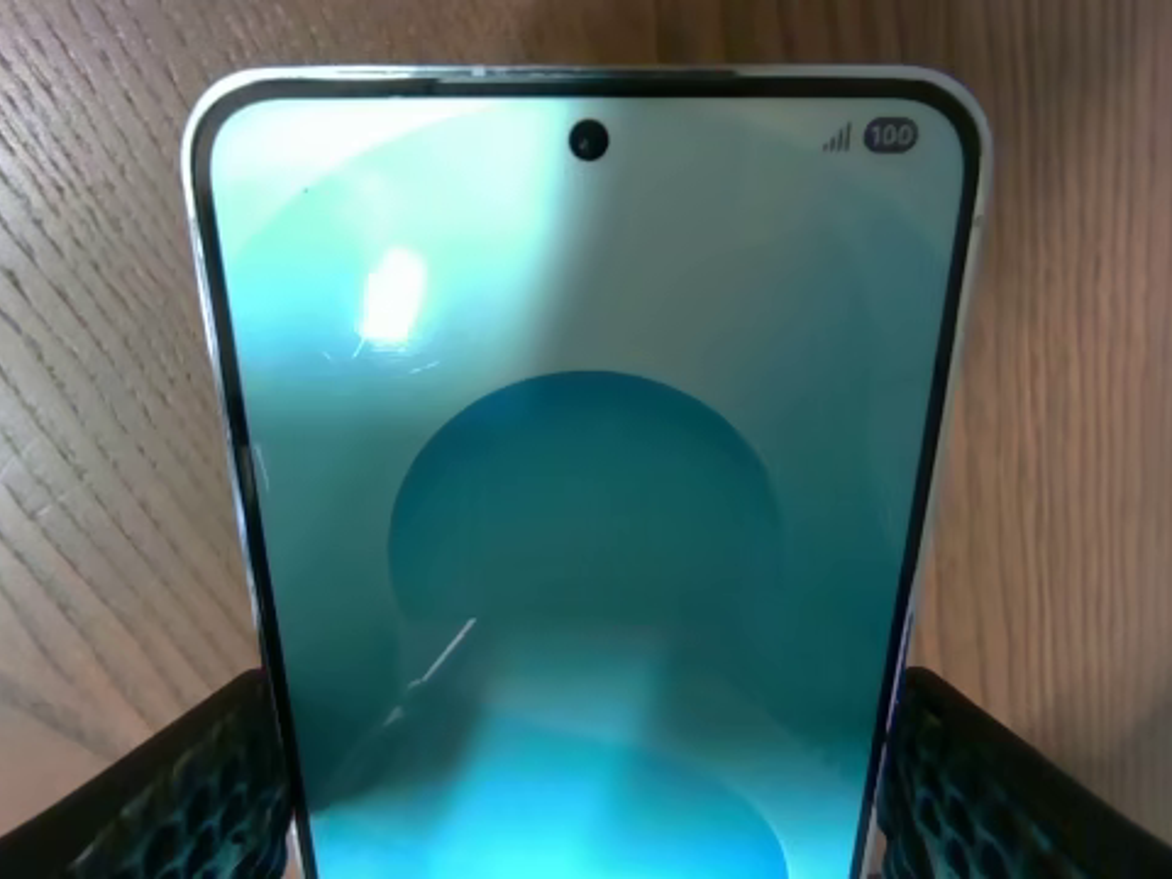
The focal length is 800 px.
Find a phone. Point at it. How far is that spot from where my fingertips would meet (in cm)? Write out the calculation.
Where the fingertips would meet: pixel (561, 721), depth: about 9.5 cm
Phone: pixel (582, 284), depth: about 7.3 cm
Forward = object depth - fingertip depth = 7.3 - 9.5 = -2.2 cm
Right of the fingertips: about 0.2 cm
Down from the fingertips: about -4.8 cm
Straight-line distance = sqrt(forward^2 + right^2 + down^2) = sqrt((-2.2)^2 + 0.2^2 + (-4.8)^2) = 5.3 cm
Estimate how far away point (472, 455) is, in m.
0.079
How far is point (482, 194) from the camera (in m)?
0.071
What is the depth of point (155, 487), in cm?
18.1
